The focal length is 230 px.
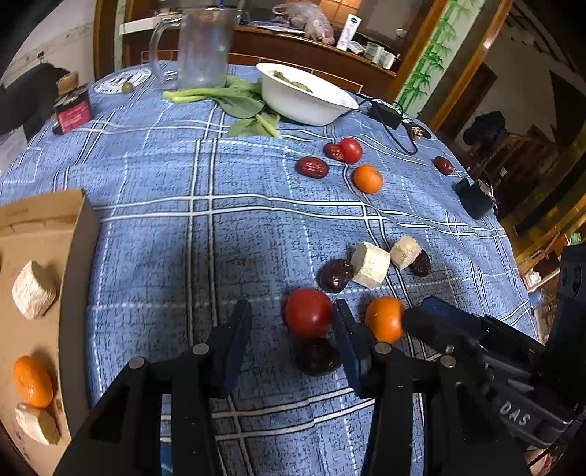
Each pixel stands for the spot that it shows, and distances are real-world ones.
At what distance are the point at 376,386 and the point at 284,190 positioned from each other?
0.558 feet

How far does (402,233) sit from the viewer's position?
0.211 m

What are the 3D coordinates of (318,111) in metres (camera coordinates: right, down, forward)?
(0.033, -0.166, 0.241)

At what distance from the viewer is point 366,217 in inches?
8.17

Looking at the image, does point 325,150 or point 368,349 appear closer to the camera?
point 368,349

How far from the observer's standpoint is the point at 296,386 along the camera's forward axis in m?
0.115

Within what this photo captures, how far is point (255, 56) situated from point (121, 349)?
88.8 cm

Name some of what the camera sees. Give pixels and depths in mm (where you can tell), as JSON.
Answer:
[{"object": "red tomato", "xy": [308, 312], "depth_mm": 120}, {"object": "orange tangerine", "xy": [384, 319], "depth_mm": 129}, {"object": "cardboard box", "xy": [78, 256]}, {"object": "dark date", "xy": [316, 356], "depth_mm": 114}, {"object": "white bowl", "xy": [304, 95], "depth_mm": 213}]

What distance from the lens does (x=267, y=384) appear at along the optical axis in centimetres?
11.2

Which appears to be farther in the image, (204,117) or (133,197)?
(204,117)

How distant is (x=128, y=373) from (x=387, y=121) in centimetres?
51.8

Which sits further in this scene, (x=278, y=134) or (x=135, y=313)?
(x=278, y=134)

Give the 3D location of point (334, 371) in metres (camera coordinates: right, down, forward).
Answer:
(0.027, 0.080, 0.127)

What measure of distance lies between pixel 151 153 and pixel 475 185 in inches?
18.30

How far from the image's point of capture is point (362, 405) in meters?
0.117

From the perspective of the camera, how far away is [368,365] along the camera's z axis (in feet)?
0.227

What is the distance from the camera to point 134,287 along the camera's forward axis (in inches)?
4.60

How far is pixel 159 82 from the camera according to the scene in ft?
0.876
